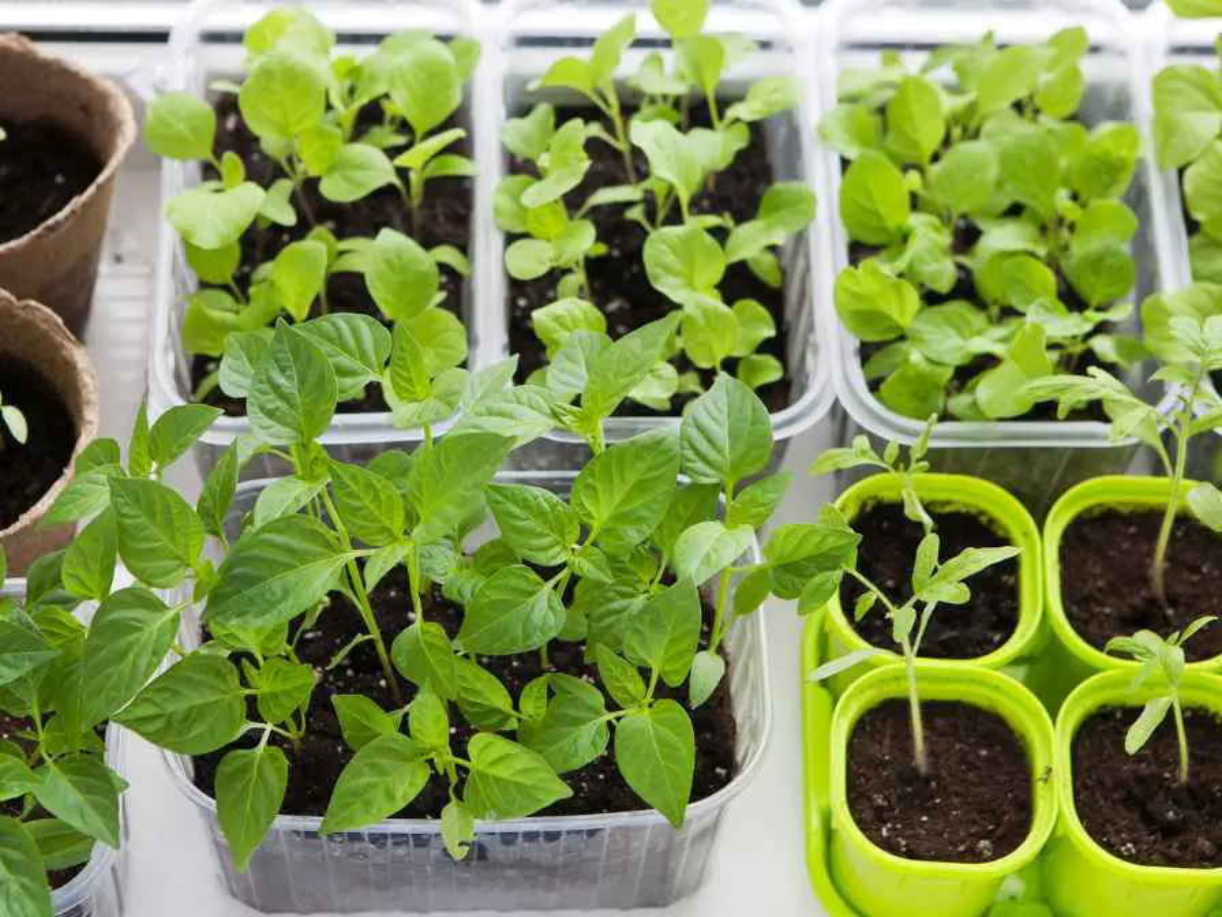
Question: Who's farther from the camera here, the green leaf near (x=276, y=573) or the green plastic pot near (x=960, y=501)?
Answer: green plastic pot

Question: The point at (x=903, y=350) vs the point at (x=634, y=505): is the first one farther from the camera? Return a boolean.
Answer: True

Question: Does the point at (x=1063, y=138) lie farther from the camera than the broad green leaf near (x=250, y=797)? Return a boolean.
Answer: True

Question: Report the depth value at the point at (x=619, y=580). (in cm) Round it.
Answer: 61

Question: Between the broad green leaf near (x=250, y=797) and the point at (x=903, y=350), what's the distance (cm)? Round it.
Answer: 24

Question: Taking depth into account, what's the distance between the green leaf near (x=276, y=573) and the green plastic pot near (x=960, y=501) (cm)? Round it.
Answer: 23

